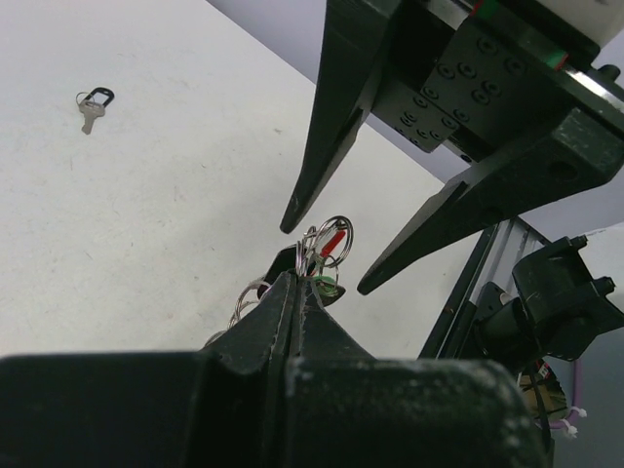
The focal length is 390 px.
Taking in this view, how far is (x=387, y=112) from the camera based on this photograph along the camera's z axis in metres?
0.18

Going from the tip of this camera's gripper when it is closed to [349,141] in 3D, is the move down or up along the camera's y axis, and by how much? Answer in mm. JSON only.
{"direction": "up", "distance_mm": 59}

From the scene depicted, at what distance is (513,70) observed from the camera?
11.1 centimetres

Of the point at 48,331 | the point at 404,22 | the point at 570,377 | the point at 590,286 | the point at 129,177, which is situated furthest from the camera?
the point at 570,377

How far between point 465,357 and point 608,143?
1.127 ft

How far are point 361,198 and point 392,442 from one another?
500 mm

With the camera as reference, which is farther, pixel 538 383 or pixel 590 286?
pixel 538 383

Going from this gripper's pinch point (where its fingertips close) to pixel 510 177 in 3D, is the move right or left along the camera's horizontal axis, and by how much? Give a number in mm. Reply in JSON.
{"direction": "right", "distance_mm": 71}

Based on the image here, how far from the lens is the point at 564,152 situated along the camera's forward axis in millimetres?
107

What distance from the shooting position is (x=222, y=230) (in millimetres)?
392

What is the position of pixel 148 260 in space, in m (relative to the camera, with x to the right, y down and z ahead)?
(-0.143, 0.020, 0.338)

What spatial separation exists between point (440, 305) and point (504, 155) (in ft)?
1.15

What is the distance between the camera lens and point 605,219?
0.57 metres

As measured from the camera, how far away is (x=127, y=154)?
0.41 meters

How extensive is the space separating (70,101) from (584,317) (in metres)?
0.55

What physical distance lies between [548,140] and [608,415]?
49.9cm

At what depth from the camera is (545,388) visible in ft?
1.40

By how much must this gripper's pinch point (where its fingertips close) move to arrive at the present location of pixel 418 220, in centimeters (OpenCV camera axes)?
(5.3, -2.5, 2.1)

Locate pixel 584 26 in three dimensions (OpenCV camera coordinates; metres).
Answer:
(0.073, -0.056, 0.100)

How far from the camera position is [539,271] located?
1.147ft

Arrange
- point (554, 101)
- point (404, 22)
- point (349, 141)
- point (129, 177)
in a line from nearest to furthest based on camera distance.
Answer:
point (554, 101) < point (404, 22) < point (349, 141) < point (129, 177)

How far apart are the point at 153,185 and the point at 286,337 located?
35.1cm

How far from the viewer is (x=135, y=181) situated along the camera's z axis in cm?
38.7

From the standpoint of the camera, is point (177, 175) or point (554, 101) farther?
point (177, 175)

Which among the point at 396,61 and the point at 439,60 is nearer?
the point at 439,60

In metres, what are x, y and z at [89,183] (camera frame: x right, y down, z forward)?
(-0.211, -0.052, 0.363)

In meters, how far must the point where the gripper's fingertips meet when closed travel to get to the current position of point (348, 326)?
0.24
